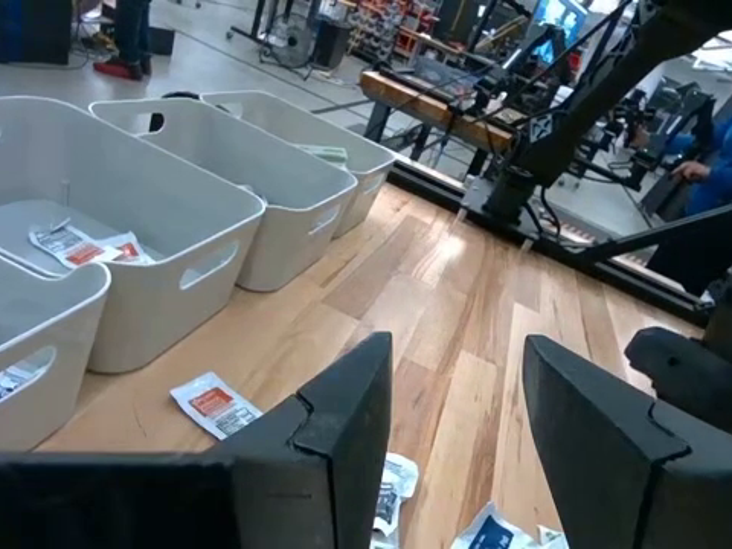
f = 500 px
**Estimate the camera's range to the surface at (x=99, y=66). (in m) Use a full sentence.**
The surface at (x=99, y=66) appears at a camera distance of 3.292m.

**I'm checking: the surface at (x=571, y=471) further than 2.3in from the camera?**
Yes.

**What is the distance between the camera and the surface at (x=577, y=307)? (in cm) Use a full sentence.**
In this image, the depth of the surface at (x=577, y=307) is roughly 60.5cm.

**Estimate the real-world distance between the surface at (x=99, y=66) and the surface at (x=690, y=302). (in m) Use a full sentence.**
The distance of the surface at (x=99, y=66) from the surface at (x=690, y=302) is about 3.635m.

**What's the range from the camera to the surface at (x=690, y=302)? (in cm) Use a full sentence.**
The depth of the surface at (x=690, y=302) is 72.3cm.

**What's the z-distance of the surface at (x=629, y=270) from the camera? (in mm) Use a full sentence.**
The depth of the surface at (x=629, y=270) is 741mm.

